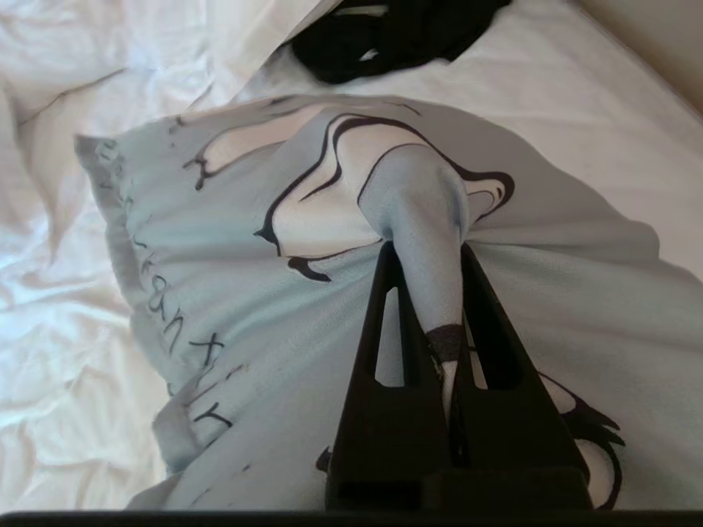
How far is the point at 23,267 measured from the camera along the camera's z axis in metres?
0.818

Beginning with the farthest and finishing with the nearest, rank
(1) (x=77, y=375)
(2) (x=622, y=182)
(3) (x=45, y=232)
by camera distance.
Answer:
1. (3) (x=45, y=232)
2. (1) (x=77, y=375)
3. (2) (x=622, y=182)

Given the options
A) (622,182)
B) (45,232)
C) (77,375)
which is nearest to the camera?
(622,182)

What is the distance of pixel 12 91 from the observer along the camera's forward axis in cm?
94.0

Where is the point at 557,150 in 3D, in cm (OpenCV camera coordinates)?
(28.4, -15.7, 62.8)

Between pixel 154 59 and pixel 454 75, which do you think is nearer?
pixel 454 75

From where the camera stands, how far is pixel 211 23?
0.770 meters

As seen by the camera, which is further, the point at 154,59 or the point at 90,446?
the point at 154,59

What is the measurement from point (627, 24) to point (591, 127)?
0.230m

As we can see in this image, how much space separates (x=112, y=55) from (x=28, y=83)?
166 millimetres

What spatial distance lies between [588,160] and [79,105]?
939 mm

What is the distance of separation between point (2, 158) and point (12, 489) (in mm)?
557

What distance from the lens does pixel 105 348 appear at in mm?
702

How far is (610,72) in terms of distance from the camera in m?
0.668

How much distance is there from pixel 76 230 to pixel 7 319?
168 mm

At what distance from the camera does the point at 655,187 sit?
0.566 meters

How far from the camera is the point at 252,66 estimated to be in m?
0.757

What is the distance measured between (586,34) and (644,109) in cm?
18.1

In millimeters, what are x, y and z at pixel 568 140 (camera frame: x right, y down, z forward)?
(301, -172, 631)

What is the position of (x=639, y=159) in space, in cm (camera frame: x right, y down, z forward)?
(37.9, -13.8, 58.9)

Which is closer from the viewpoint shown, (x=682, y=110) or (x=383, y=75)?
(x=682, y=110)

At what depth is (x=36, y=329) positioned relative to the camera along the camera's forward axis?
75.7 centimetres

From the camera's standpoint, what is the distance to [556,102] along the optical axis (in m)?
0.664
